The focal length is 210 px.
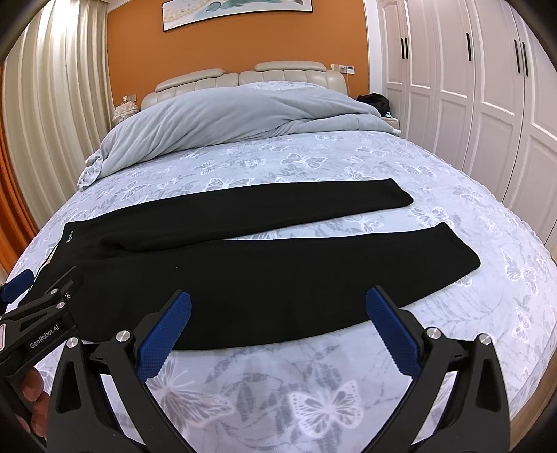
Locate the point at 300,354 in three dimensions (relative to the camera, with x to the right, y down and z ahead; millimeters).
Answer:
(25, 135, 199)

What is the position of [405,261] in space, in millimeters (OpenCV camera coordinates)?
(192, 52, 279)

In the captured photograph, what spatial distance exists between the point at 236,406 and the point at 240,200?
0.37 m

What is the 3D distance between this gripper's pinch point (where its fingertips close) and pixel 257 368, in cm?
12.6

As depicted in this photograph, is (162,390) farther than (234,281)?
No

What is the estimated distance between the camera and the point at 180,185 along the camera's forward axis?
57.5cm

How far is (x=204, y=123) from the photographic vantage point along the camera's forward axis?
0.81m

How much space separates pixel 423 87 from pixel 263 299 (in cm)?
193.1

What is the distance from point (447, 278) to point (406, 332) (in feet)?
0.89

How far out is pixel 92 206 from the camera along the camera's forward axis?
1.768ft

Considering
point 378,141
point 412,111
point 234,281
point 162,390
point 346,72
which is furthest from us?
point 346,72

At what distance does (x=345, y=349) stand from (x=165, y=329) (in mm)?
191

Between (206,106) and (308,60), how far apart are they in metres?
1.43

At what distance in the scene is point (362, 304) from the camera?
238mm

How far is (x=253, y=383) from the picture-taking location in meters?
0.17

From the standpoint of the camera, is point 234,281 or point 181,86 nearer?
point 234,281

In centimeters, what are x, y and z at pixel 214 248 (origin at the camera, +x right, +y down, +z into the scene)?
(-9.8, 3.4, 32.8)

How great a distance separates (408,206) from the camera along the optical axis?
1.326 ft

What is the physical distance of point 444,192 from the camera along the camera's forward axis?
0.45 m

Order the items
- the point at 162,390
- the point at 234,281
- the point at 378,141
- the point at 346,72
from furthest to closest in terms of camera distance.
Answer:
the point at 346,72 > the point at 378,141 > the point at 234,281 > the point at 162,390

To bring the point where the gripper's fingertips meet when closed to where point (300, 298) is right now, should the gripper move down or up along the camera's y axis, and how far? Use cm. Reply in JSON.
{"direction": "down", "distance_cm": 5.1}

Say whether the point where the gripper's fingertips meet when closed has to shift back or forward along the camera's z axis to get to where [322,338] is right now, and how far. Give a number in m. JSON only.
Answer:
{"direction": "forward", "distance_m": 0.082}

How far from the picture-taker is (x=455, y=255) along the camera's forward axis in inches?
10.58

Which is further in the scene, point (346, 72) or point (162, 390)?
point (346, 72)

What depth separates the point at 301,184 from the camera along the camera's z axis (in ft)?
1.59

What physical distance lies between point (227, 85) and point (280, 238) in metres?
1.67

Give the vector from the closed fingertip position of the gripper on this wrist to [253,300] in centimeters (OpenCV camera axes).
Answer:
(-3.0, 5.4, 12.5)
